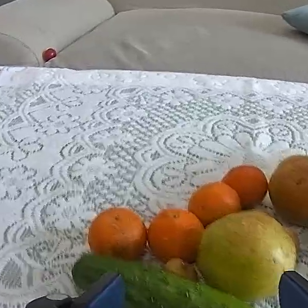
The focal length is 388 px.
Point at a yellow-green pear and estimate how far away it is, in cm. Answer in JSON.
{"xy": [244, 256], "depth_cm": 24.9}
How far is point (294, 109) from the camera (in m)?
0.564
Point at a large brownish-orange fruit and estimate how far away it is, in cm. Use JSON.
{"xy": [302, 191], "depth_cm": 32.4}
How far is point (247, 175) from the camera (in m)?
0.350
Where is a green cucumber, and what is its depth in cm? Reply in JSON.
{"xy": [182, 301], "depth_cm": 23.6}
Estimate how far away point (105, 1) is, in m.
1.237
